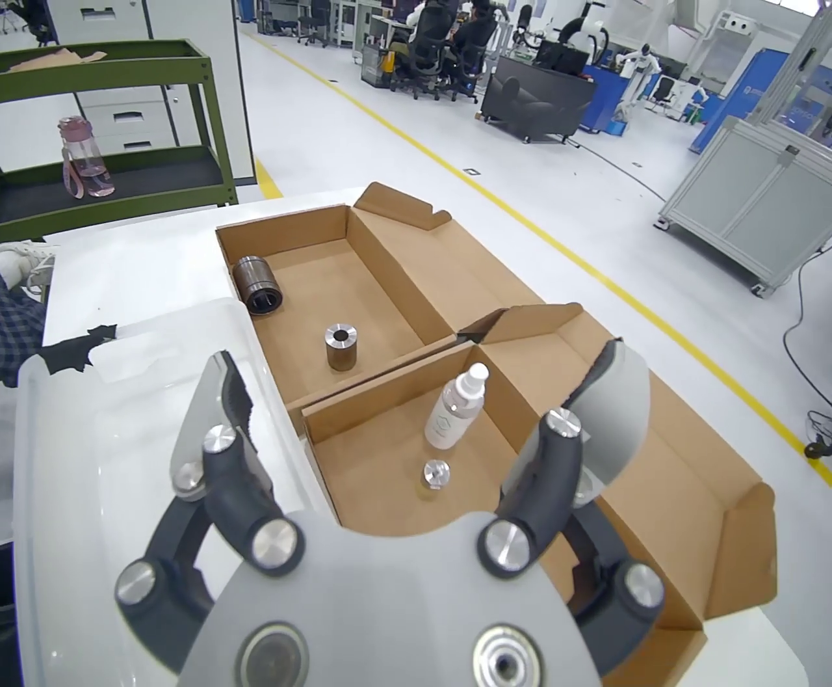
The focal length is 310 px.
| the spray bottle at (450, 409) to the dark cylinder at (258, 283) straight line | 11.7 in |
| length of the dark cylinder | 3.4 in |
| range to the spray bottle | 11.4 in |
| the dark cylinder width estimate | 2.0 in |
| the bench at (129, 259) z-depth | 19.1 in |
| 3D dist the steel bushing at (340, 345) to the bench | 15.8 in |
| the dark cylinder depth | 16.2 in |
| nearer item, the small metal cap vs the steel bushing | The small metal cap |
